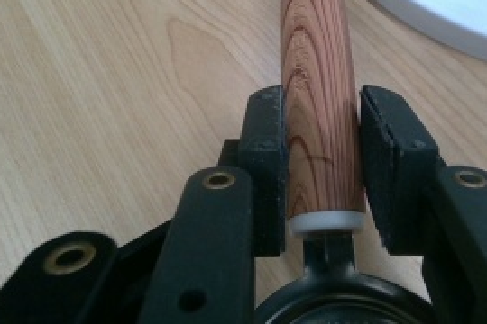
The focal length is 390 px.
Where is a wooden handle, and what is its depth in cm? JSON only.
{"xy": [325, 198], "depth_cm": 8.5}
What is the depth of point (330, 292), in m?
0.080
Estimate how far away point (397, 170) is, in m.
0.074
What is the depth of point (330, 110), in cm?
9.3
